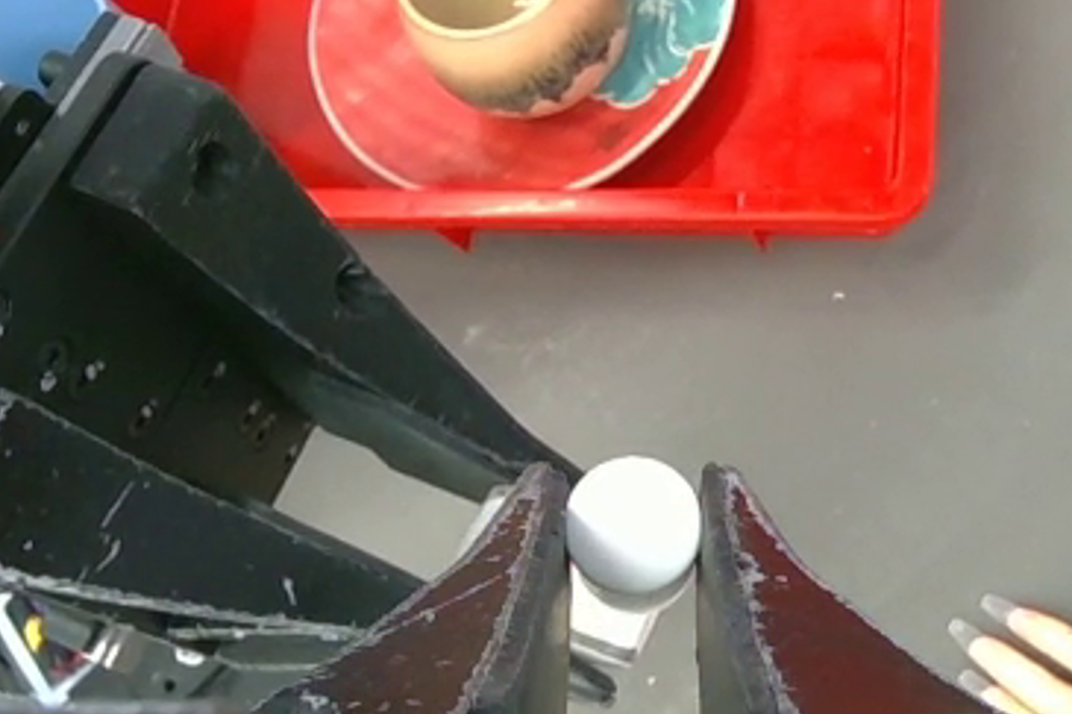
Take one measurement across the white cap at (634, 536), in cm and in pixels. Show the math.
True size ~ 1.5 cm
Endpoints: (634, 456), (634, 595)
Size in the image = 595 - 456 = 139 px
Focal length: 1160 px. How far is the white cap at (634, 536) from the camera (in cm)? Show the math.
Depth = focal length * true size / size in the image = 1160 * 1.5 / 139 = 12.5 cm
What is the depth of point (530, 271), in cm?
55.5
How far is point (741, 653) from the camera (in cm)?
8.8
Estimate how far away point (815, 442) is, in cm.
50.7
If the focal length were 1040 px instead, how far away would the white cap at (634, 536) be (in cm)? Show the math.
Depth = focal length * true size / size in the image = 1040 * 1.5 / 139 = 11.2 cm
